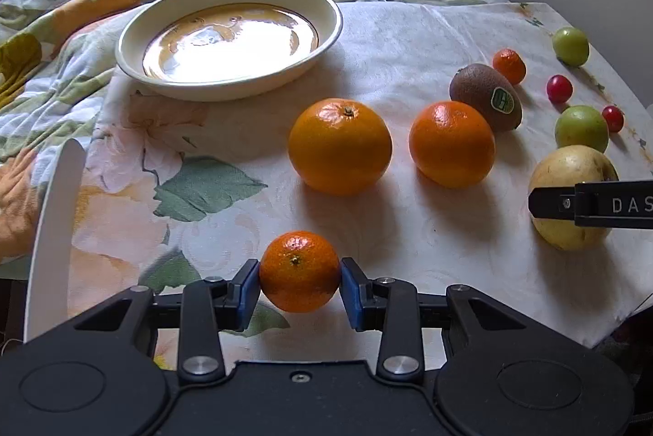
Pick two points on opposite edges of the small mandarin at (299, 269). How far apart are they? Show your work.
Physical size ≈ 3.5 cm
Edges: (299, 230), (299, 313)
Size in the image = 313 − 230 = 83 px
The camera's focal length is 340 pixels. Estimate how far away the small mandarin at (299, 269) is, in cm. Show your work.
Depth = focal length × physical size / size in the image = 340 × 3.5 / 83 = 14.3 cm
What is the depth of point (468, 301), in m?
0.09
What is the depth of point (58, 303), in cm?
14.2
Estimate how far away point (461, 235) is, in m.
0.19
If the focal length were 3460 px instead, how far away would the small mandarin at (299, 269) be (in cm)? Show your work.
Depth = focal length × physical size / size in the image = 3460 × 3.5 / 83 = 145.9 cm
